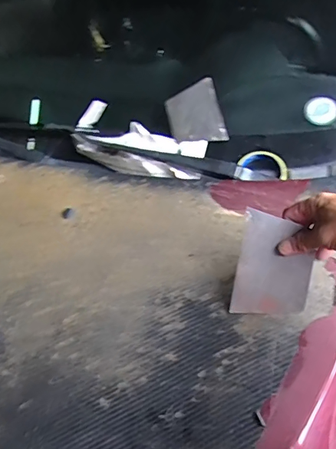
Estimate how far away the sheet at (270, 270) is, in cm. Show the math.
Edges: (282, 218), (263, 314)
Actual span ≈ 13.2 cm
Apparent span = √((282 - 263)² + (314 - 218)²) = 98 px
Focal length ≈ 440 px
Distance = focal length · actual span / apparent span = 440 · 13.2 / 98 = 59.3 cm
